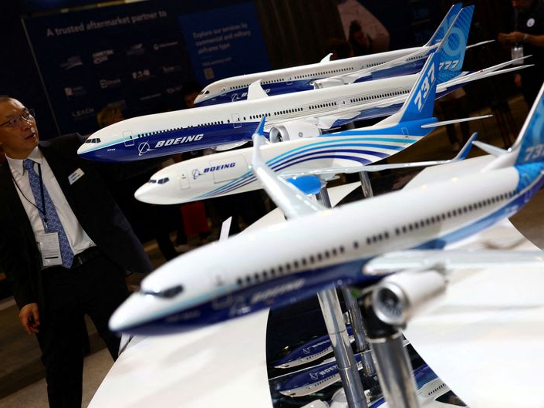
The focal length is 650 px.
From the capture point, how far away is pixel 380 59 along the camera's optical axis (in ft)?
17.8

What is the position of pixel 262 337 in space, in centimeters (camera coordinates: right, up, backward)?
(-7, -106, -516)

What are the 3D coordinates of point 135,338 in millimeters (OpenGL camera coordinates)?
(-1179, -1159, -5620)

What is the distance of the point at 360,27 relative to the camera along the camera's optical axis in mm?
11817

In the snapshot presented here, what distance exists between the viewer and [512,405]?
331 cm

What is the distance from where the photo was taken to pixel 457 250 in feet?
8.18

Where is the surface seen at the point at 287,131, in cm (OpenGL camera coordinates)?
(10, 46, -414)

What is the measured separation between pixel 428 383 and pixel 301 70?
2.65 m

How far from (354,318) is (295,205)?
80.0 inches

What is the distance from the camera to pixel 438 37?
548cm

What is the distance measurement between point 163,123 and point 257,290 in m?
2.27

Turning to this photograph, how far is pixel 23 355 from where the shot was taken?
27.9ft

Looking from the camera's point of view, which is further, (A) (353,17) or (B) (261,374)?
(A) (353,17)

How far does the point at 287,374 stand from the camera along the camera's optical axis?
4.98 metres

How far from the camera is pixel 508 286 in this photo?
4.58 metres

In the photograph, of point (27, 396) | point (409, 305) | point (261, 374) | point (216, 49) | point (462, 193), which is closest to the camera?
point (409, 305)

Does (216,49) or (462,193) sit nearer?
(462,193)

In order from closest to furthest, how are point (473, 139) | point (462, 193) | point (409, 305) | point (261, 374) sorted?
point (409, 305) < point (462, 193) < point (473, 139) < point (261, 374)

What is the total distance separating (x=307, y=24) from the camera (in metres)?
11.5

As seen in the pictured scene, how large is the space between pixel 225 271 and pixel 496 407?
1.82 m

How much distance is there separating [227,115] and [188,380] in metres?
1.90

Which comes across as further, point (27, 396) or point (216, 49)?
point (216, 49)

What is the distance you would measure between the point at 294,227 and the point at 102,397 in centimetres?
275
